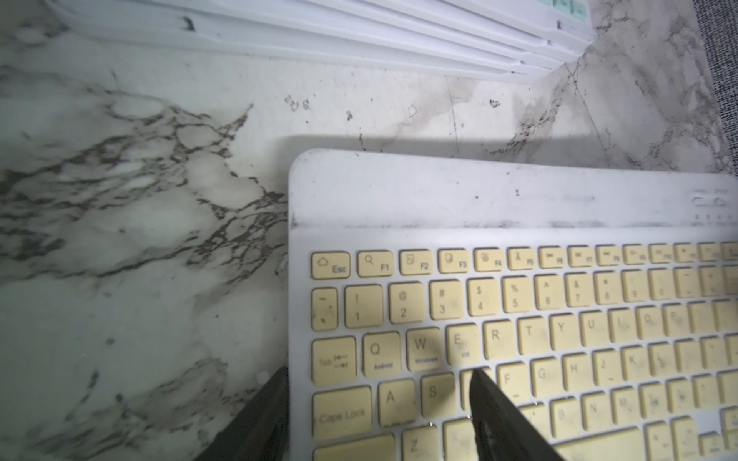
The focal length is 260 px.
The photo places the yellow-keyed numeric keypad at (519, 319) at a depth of 4.0in.
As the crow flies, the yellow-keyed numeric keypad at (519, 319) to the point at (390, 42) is 4.5in.
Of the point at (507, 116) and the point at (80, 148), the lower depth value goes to the point at (80, 148).
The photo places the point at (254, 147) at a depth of 3.5in.
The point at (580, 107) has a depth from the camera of 6.3in.
